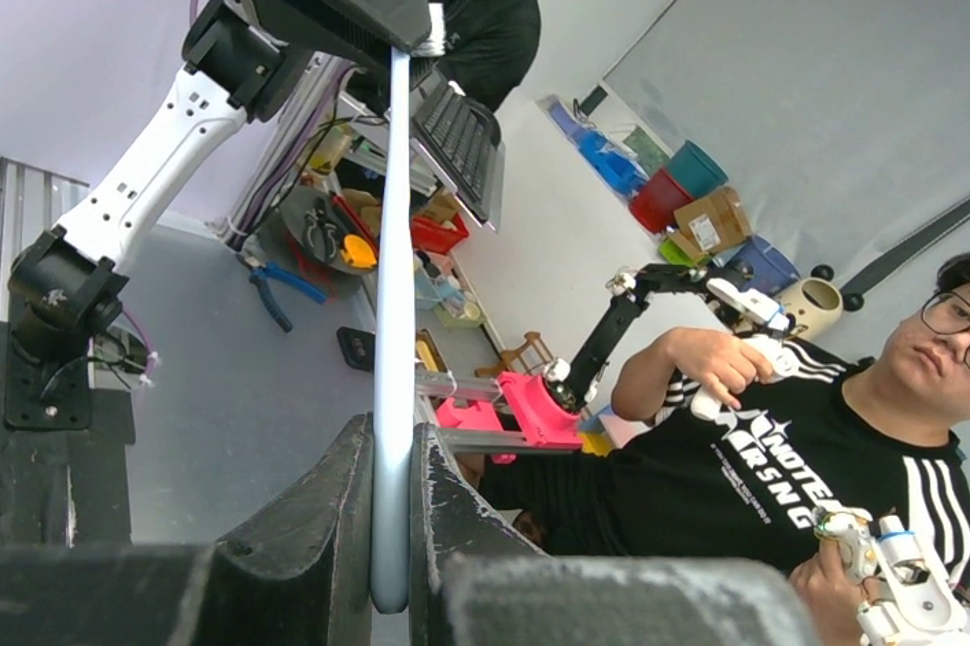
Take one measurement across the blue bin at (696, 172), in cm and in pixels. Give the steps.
True span ≈ 22.6 cm
Edge pixels: (677, 153), (714, 190)
Apparent span = √((714 - 677)² + (190 - 153)²) = 52 px
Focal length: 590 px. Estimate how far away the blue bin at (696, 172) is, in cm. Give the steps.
Depth = focal length · true span / apparent span = 590 · 22.6 / 52 = 256.4 cm
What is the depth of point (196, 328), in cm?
75.3
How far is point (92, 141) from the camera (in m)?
0.75
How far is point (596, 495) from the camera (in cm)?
111.2
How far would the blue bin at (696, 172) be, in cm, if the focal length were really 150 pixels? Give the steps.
Depth = focal length · true span / apparent span = 150 · 22.6 / 52 = 65.2 cm
